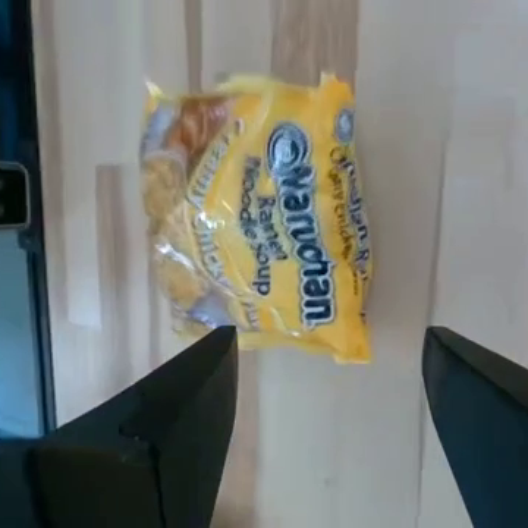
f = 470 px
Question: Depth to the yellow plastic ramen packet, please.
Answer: About 8.0 inches

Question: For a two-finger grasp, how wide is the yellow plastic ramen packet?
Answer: About 4.0 inches

